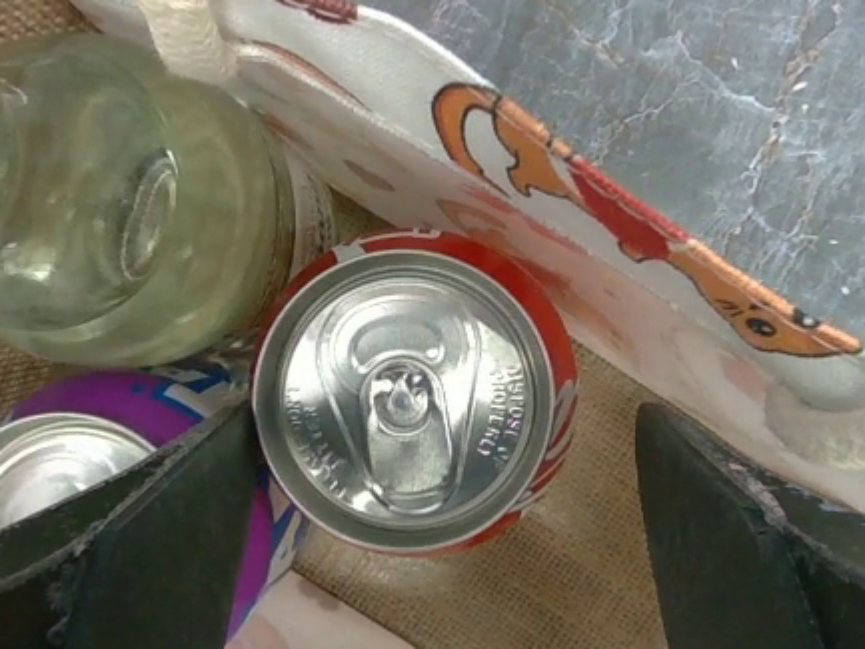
- how far to the purple can seen at (160, 400) from the fingertips
In centimeters, please.
- About 5.6 cm
- how far to the canvas bag seen at (370, 104) from the fingertips
In centimeters, please.
- About 6.0 cm
- how far to the Coke can seen at (414, 378) from the fingertips
In centimeters, please.
- About 1.4 cm
